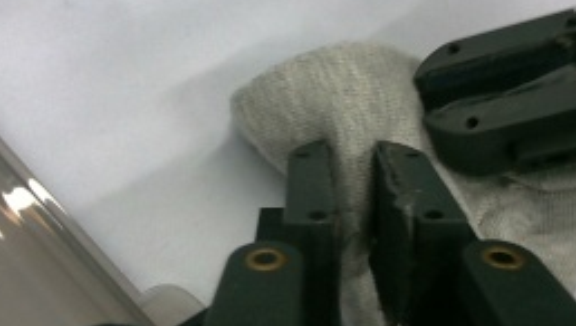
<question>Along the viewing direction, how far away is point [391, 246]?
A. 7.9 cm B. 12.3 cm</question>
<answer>A. 7.9 cm</answer>
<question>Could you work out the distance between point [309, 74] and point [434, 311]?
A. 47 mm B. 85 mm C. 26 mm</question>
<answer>A. 47 mm</answer>
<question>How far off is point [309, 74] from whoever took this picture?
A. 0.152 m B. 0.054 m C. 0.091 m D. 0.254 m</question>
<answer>C. 0.091 m</answer>
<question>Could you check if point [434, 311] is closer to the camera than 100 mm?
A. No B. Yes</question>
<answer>B. Yes</answer>
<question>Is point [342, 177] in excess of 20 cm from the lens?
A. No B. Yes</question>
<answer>A. No</answer>
